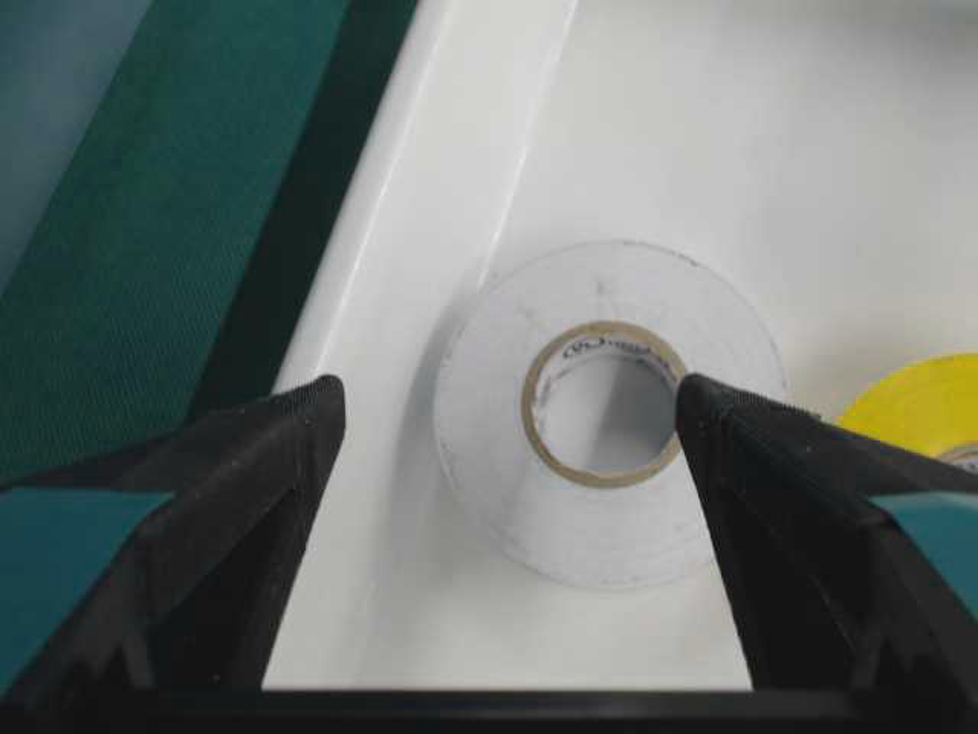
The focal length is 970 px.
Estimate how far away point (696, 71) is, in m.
0.252
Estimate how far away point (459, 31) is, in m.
0.222
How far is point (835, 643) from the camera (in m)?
0.122
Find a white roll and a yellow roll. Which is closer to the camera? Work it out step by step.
White roll: pixel (566, 366), depth ≈ 22.5 cm
Yellow roll: pixel (922, 409), depth ≈ 20.0 cm
Comparison: 20.0 < 22.5
Closer: yellow roll
